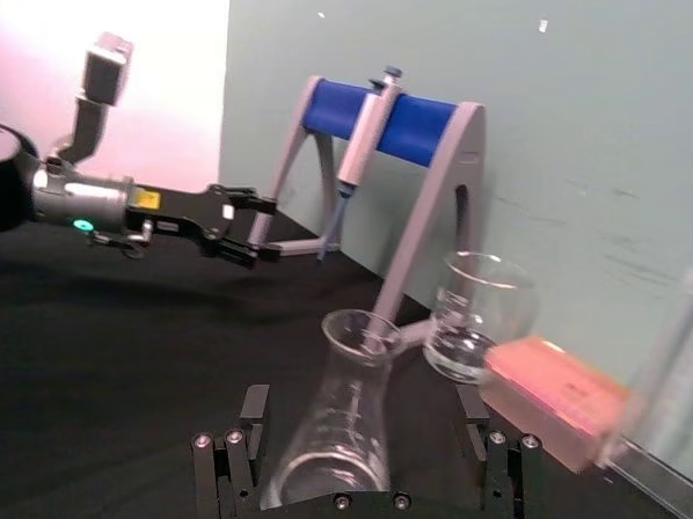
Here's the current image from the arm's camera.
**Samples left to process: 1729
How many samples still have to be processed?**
There are 1729 samples left to process.

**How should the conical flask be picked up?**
Gently, keeping it upright

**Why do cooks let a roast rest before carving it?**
Resting lets the juices settle back into the meat, so less is lost when it's cut.

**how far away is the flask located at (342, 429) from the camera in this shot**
10.1 inches

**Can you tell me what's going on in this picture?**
A robot arm reaches towards a pipette hanging on a stand, with a conical flask, a glass beaker and a box with an orange-pink lid nearby on a dark surface.

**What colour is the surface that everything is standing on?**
Black

